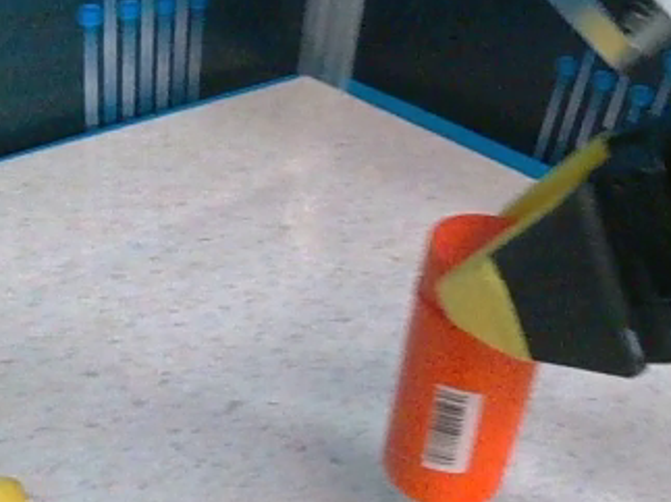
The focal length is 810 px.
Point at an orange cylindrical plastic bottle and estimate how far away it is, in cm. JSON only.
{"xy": [462, 393], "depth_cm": 29.3}
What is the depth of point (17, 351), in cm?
41.7
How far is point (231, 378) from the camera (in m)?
0.43
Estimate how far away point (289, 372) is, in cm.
44.7
